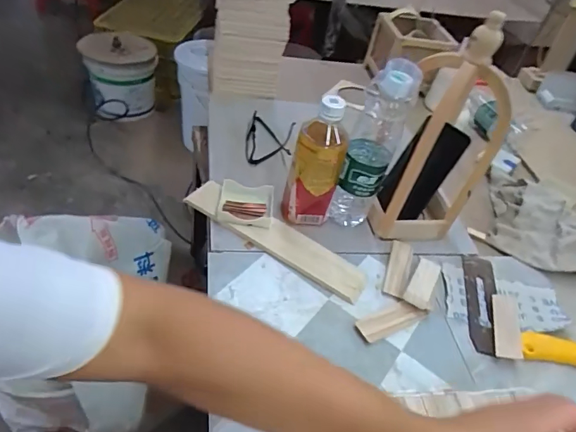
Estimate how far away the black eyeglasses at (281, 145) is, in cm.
76.5
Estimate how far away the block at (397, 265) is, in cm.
60.0
